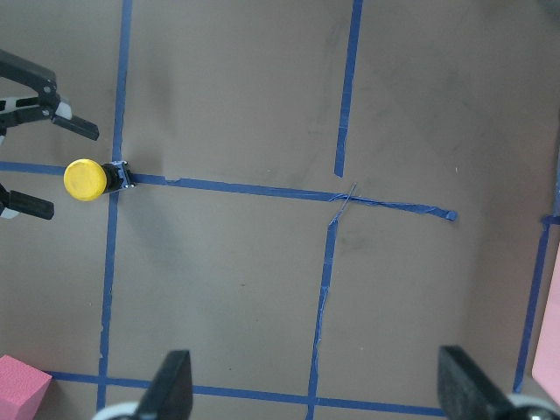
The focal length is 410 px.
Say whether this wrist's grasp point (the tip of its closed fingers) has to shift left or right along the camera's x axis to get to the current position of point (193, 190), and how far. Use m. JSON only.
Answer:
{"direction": "left", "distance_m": 0.108}

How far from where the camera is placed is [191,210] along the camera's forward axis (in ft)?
1.472

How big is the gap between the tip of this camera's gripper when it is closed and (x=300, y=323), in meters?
0.309

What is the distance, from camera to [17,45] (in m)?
0.431

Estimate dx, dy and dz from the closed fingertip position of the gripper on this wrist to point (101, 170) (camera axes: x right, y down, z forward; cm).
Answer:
(-17.8, -9.6, 21.3)

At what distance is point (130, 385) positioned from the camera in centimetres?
47.0

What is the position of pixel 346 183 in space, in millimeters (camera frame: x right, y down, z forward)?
(71, -31, 445)

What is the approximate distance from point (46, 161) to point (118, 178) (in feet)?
0.307

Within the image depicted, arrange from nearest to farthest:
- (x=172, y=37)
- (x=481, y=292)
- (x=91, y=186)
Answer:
(x=91, y=186) < (x=172, y=37) < (x=481, y=292)

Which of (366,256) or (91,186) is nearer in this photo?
(91,186)

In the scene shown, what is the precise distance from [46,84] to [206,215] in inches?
7.67

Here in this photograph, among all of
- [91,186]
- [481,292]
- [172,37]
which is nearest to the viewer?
[91,186]

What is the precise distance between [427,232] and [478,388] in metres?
0.353

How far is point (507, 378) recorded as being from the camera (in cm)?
46.8

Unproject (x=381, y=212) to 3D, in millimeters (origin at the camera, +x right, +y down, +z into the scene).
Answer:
(110, 1, 448)

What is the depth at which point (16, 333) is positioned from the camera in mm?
464

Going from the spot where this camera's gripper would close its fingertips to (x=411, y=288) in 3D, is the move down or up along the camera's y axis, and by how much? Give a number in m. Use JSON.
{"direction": "down", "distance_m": 0.029}

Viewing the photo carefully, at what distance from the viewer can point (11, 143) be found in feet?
1.448

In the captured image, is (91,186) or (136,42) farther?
(136,42)

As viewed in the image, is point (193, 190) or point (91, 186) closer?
point (91, 186)

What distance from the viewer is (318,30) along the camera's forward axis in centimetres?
42.8

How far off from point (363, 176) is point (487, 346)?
243 millimetres

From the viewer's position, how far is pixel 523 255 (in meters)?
0.453

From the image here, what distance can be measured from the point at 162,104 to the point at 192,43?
72 millimetres

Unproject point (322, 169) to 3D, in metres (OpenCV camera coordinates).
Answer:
(0.045, -0.046, 0.444)

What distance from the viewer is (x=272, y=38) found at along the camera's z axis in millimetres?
429

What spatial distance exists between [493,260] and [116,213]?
1.388ft
